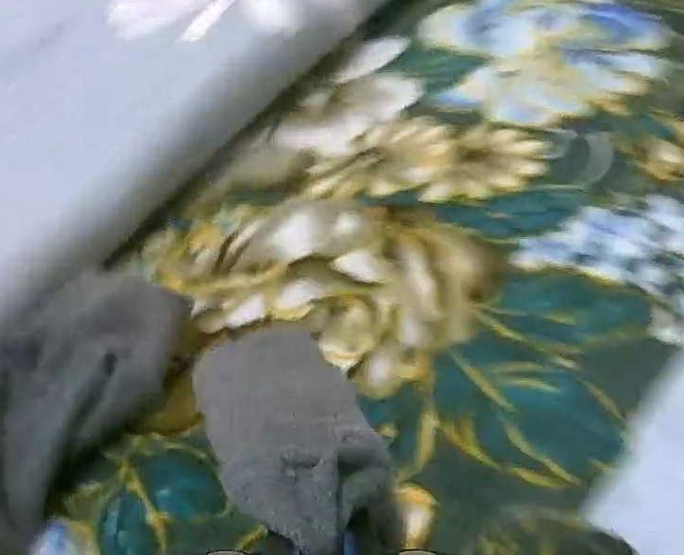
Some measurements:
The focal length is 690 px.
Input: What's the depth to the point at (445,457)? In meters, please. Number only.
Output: 0.309
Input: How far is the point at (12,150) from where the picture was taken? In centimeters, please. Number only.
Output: 47.6
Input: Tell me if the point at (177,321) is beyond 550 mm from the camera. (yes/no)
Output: no
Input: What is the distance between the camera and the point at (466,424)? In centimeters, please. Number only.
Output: 31.8
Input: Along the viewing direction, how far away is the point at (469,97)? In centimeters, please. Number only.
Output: 47.5
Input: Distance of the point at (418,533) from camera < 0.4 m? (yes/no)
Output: yes
